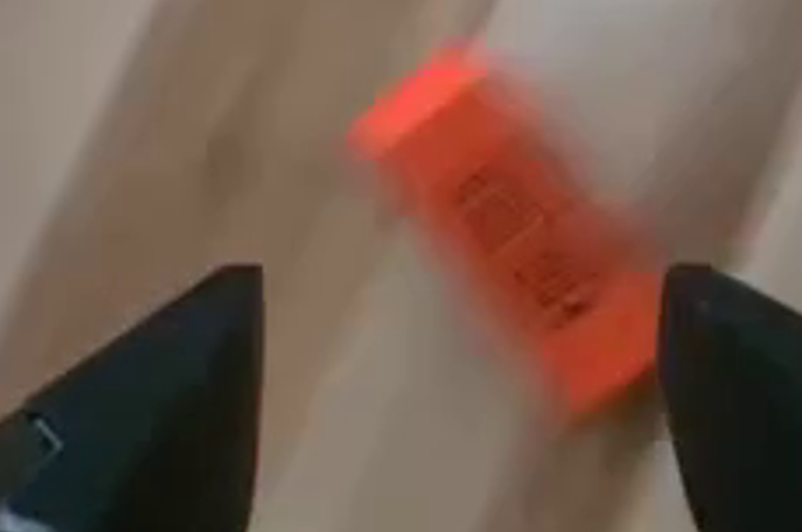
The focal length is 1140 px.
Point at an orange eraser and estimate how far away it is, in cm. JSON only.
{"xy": [450, 134], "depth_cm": 15.1}
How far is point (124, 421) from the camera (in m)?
0.07
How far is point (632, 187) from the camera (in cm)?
15.7
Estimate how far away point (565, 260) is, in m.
0.15
